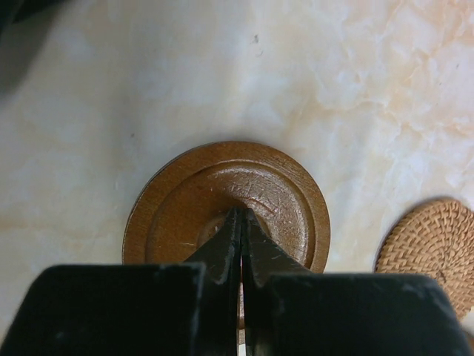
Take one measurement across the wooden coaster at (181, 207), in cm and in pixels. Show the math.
Physical span ≈ 10.1 cm
Edges: (137, 200), (326, 209)
Apparent span = √((326 − 137)² + (209 − 200)²) = 189 px
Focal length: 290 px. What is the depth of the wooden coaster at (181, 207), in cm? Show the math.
Distance from the camera = focal length × physical span / apparent span = 290 × 10.1 / 189 = 15.5 cm
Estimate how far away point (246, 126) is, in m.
0.152
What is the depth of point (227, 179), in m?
0.147
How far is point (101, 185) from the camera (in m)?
0.137
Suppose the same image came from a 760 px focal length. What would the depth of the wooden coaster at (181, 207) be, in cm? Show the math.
Distance from the camera = focal length × physical span / apparent span = 760 × 10.1 / 189 = 40.6 cm
